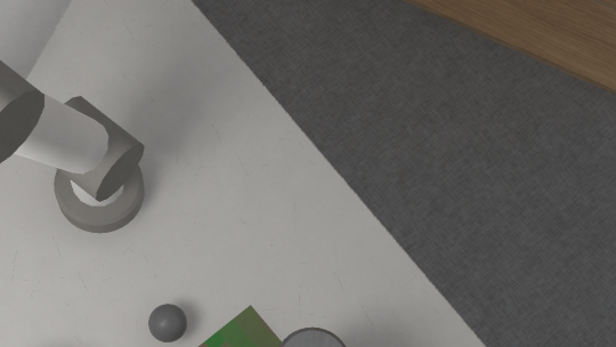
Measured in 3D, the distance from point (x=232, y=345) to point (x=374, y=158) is 995 millimeters.
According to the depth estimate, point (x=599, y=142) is 2138 millimeters from the camera.
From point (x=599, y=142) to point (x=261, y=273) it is 1171 millimeters.
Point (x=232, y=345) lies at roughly 1129 millimeters from the camera.
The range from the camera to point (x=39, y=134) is 847 millimeters.
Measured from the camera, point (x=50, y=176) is 1175 millimeters away.
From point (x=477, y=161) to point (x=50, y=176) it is 1104 millimeters.
